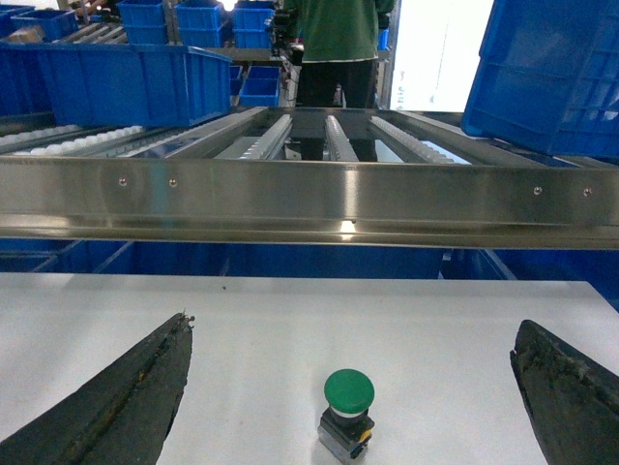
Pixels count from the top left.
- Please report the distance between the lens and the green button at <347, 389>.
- approx. 296 millimeters
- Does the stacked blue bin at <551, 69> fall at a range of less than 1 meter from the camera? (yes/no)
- yes
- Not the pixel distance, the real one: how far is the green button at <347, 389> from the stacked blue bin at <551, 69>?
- approx. 526 millimeters
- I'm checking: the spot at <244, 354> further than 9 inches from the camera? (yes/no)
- yes
